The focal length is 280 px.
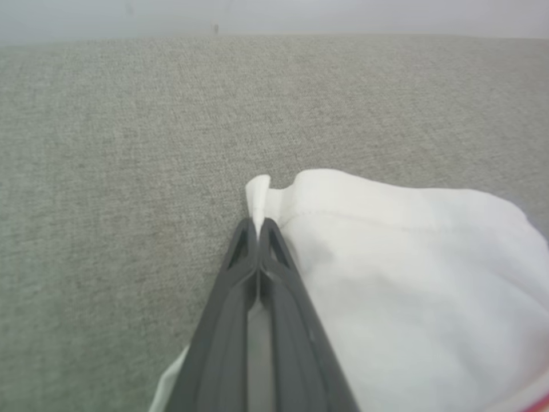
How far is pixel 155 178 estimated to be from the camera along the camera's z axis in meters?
0.086

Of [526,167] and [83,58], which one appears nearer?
[83,58]

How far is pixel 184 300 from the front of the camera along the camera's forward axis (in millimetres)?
71

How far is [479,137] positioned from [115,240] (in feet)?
0.604

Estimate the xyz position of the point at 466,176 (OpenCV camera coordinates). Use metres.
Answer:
(0.089, -0.014, 0.136)

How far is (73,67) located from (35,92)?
20 millimetres

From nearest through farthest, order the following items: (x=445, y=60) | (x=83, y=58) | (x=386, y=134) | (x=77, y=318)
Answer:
1. (x=77, y=318)
2. (x=83, y=58)
3. (x=386, y=134)
4. (x=445, y=60)

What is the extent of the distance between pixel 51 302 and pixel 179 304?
31 millimetres

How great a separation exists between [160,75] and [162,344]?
0.104 metres

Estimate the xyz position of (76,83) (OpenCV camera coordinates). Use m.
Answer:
(-0.075, -0.047, 0.098)

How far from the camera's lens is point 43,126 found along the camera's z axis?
0.276 ft

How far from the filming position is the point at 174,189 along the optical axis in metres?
0.086

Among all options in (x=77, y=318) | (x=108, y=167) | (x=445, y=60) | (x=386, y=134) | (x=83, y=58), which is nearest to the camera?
(x=77, y=318)

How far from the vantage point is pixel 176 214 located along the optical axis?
0.269 feet

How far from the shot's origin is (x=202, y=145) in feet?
0.324

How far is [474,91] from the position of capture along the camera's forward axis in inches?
7.43

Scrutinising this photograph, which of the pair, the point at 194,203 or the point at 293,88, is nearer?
the point at 194,203

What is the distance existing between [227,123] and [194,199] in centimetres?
3.7

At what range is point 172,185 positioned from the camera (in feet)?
0.285

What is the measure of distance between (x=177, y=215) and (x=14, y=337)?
0.161 feet

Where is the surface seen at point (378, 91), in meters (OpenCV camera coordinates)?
(0.055, -0.060, 0.153)

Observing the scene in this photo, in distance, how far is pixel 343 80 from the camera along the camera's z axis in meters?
0.149

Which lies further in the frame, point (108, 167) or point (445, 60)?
point (445, 60)
